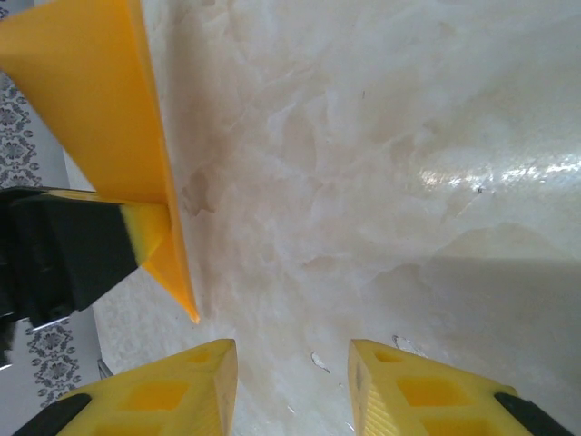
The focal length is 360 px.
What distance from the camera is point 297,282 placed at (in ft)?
0.537

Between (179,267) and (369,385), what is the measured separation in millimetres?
176

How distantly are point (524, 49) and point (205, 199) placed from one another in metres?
0.178

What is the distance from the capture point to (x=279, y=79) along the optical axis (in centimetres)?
15.0

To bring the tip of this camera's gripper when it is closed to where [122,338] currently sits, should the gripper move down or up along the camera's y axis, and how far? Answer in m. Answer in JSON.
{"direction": "down", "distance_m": 0.127}

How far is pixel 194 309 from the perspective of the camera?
0.243 m

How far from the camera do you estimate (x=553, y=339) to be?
87 mm

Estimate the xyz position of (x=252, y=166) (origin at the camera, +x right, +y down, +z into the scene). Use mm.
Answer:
(-19, -27, 176)

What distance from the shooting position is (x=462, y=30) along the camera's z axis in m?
0.092

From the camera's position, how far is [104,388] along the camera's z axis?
6.6 centimetres

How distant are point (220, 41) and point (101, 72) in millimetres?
63

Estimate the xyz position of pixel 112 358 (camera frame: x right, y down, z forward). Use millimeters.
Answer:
(-292, 223, 579)

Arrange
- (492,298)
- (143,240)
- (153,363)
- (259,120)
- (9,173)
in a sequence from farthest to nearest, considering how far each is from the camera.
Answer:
(9,173) → (143,240) → (259,120) → (492,298) → (153,363)

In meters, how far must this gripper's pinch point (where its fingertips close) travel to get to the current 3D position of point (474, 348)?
0.054

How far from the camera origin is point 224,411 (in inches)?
3.13

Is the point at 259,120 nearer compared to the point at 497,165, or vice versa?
the point at 497,165

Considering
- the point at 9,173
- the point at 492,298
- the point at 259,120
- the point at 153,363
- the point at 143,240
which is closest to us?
the point at 153,363

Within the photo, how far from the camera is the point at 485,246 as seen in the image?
0.317ft

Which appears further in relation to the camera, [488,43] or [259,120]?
[259,120]

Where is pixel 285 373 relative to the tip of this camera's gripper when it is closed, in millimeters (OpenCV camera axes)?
(-3, 43, 91)

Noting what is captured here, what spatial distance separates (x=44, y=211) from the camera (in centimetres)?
15.9

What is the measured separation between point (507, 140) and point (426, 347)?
0.223ft

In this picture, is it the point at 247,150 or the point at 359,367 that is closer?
the point at 359,367

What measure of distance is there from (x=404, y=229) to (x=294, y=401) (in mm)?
118

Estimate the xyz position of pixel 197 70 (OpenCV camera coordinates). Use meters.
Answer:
(-0.053, -0.086, 0.203)

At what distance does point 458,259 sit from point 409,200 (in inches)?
0.90

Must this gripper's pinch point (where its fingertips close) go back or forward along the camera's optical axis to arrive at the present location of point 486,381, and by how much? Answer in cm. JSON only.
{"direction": "back", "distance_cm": 2.6}
